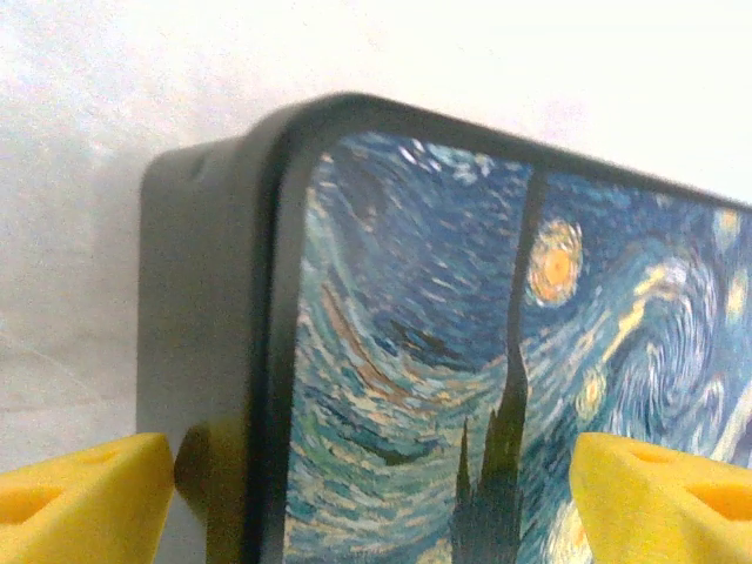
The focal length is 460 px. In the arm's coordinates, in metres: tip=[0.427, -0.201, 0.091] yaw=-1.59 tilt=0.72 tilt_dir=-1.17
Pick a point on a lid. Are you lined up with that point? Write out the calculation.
Lid: pixel (411, 294)
Where the gripper would land if lowered vertically: (373, 458)
Offset right in the picture ≈ -0.002 m
Offset up in the picture ≈ 0.036 m
Picture right, in the arm's axes = (cos(yaw), sin(yaw)) = (cos(-1.59), sin(-1.59)) = (-0.019, -1.000)
Picture up, in the arm's axes = (-sin(yaw), cos(yaw)) = (1.000, -0.019)
Move = offset right * picture right + offset up * picture up = -0.002 * (-0.019, -1.000) + 0.036 * (1.000, -0.019) = (0.036, 0.001) m
Goal = tip + move = (0.427, -0.201) + (0.036, 0.001) = (0.463, -0.200) m
Distance to move = sqrt(0.036^2 + 0.001^2) = 0.036 m
Lined up (within 0.02 m)? 0.036 >= 0.02, so no
